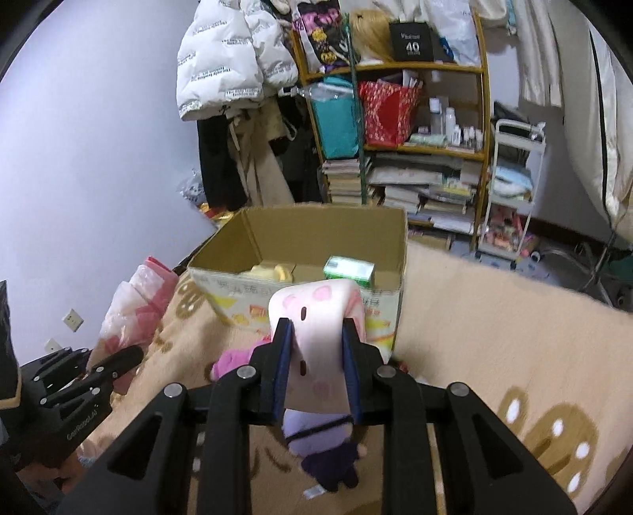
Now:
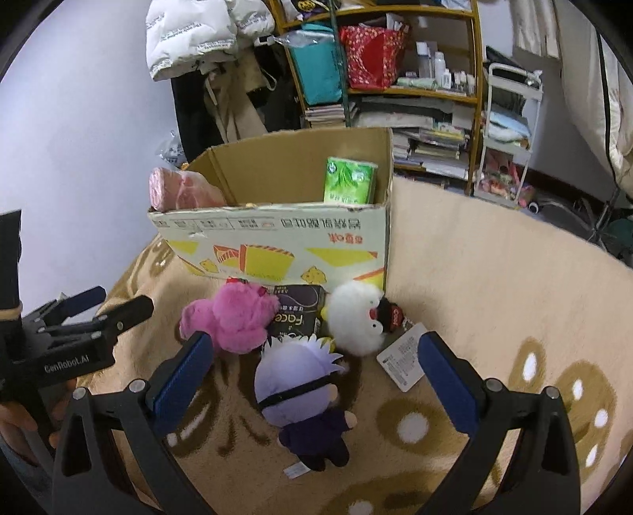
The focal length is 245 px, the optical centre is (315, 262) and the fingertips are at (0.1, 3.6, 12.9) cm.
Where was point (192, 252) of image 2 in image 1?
[228, 307]
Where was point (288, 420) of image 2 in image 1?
[312, 450]
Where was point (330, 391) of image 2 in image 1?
[347, 428]
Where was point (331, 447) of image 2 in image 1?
[344, 472]
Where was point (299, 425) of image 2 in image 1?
[319, 455]
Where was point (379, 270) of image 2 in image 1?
[390, 335]
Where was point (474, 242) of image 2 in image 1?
[473, 306]
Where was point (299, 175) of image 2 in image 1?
[322, 243]
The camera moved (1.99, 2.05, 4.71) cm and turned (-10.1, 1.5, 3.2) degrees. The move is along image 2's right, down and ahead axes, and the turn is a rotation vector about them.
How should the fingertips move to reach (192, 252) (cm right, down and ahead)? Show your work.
Match in image 1: (228, 307)
Lens distortion: too large to triangulate
Depth ≈ 24.7 cm
Right of the camera ≈ -13.7 cm
Down from the camera ≈ -1.1 cm
From the fingertips = (right, down, depth) - fingertips = (-13.7, -1.1, 24.7) - (0.1, 3.6, 12.9) = (-13.8, -4.7, 11.8) cm
Between the fingers? no
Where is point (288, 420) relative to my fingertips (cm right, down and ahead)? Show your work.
Match in image 1: (312, 450)
Lens distortion: too large to triangulate
Depth ≈ 14.6 cm
Right of the camera ≈ -1.9 cm
Down from the camera ≈ 11.1 cm
From the fingertips = (right, down, depth) - fingertips = (-1.9, 11.1, 14.6) - (0.1, 3.6, 12.9) = (-2.0, 7.5, 1.7) cm
Between the fingers? no
